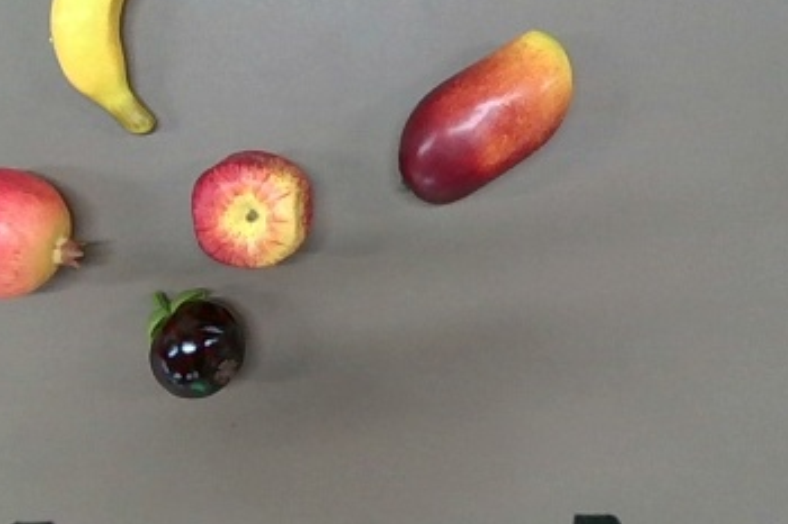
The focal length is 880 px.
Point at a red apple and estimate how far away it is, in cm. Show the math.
Position in the image: (251, 201)
Edges: (192, 209), (311, 209)
Size in the image = 311 - 192 = 119 px
Real size ~ 6.8 cm
Depth = focal length * real size / size in the image = 880 * 6.8 / 119 = 50.3 cm
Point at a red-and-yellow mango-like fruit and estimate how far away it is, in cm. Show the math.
Position in the image: (491, 115)
Edges: (401, 172), (571, 66)
Size in the image = sqrt((571 - 401)**2 + (172 - 66)**2) = 200 px
Real size ~ 11.6 cm
Depth = focal length * real size / size in the image = 880 * 11.6 / 200 = 51.0 cm
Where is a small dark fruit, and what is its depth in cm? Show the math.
Position in the image: (197, 333)
Edges: (197, 291), (197, 396)
Size in the image = 396 - 291 = 105 px
Real size ~ 6.5 cm
Depth = focal length * real size / size in the image = 880 * 6.5 / 105 = 54.5 cm
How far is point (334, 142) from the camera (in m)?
0.549
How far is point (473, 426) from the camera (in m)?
0.588
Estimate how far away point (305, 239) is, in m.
0.515
